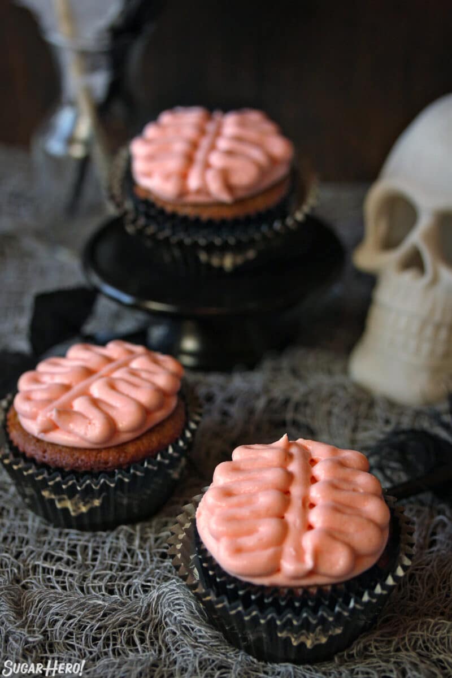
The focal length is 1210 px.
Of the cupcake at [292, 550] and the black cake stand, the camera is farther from the black cake stand.
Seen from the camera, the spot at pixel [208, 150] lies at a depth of 503 mm.
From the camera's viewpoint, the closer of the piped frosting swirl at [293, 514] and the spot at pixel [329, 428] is the piped frosting swirl at [293, 514].
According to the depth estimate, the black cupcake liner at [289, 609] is 365 mm from the camera.
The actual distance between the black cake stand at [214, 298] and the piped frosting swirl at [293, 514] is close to 145 mm.
